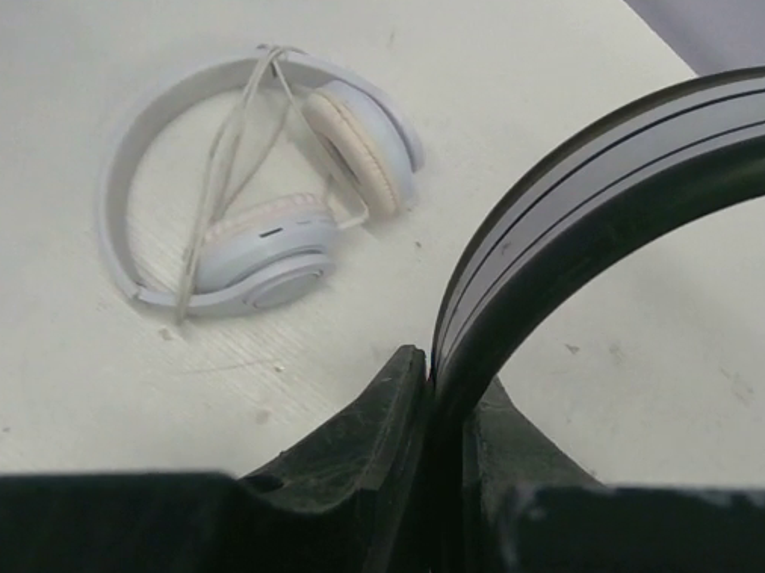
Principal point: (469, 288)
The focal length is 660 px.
**position of the earcup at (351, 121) wrt camera, x forward, y right, z down, units inches?**
[15.5, -2.8, -3.9]

**Using a camera-centered coordinate system with x forward, y right, z down, where is the small white headphones, in inches?**
[14.4, -4.5, -0.6]

